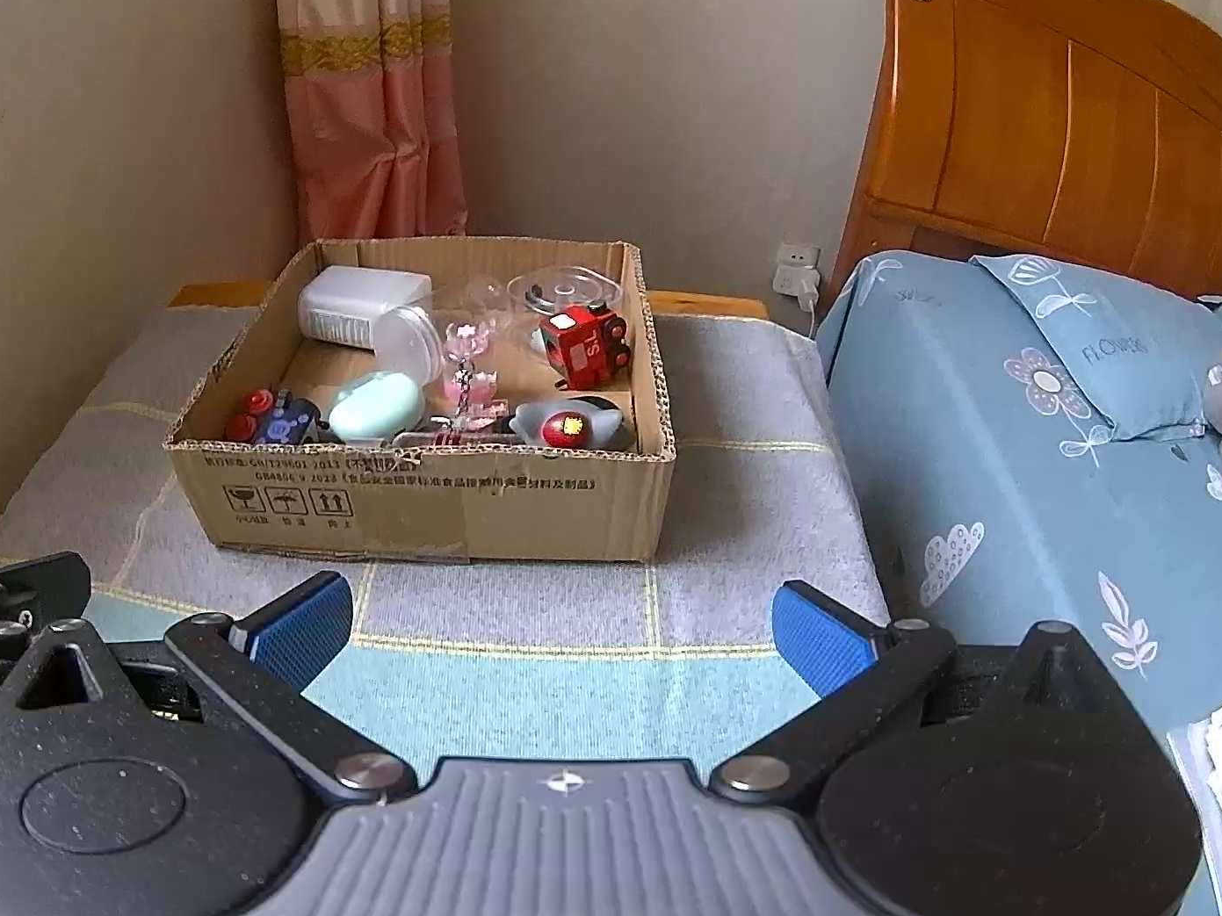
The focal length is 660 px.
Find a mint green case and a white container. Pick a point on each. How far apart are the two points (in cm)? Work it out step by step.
Mint green case: pixel (374, 406), depth: about 37.0 cm
White container: pixel (359, 307), depth: about 43.3 cm
Difference in the image plane: about 7.7 cm
Depth difference = 43.3 - 37.0 = 6.3 cm
Straight-line distance = sqrt(difference in the image plane^2 + depth difference^2) = sqrt(7.7^2 + 6.3^2) = 9.9 cm
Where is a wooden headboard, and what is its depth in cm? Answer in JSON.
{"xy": [1071, 119], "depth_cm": 78.1}
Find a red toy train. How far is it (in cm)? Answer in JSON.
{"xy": [588, 344], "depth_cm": 40.7}
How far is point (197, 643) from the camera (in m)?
0.078
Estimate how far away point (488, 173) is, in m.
1.128
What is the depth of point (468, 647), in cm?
30.1
